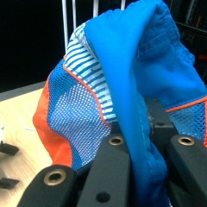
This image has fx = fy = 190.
How much distance separates the camera from the surface at (x=52, y=24)? A rough figure will do. 157 cm.
How much distance separates the camera from the surface at (x=173, y=179)? A rough figure will do. 7 cm.
How much distance separates the camera from the surface at (x=155, y=152)? A rough figure will do. 7 cm.
